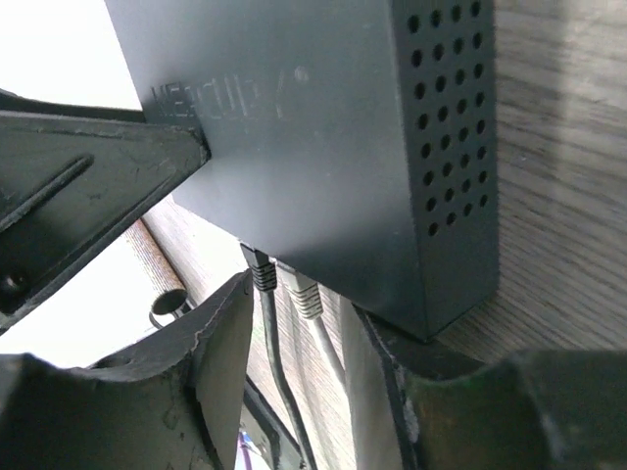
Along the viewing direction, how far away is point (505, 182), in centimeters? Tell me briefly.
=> The range from the camera to point (505, 182) is 8.5cm.
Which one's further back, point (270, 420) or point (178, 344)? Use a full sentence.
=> Of point (270, 420) and point (178, 344), the one farther from the camera is point (270, 420).
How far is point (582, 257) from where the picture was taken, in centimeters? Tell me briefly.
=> Along the camera's viewing axis, point (582, 257) is 7.8cm out.
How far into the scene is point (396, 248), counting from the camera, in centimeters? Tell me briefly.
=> From the viewpoint of this photo, point (396, 248) is 8.1cm away.
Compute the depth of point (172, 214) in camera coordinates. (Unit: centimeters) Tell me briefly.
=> Along the camera's viewing axis, point (172, 214) is 33.5cm out.
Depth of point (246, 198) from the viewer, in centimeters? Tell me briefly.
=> The scene depth at point (246, 198) is 13.0cm.
